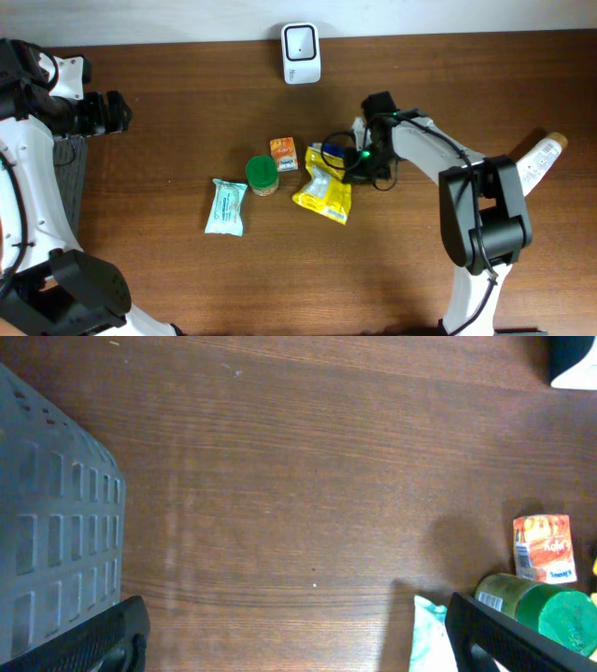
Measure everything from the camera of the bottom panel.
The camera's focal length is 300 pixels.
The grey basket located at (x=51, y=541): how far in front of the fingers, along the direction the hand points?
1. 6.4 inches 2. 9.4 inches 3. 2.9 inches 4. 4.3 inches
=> 3
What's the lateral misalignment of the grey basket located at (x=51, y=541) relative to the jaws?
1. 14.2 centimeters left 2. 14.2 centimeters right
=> 1
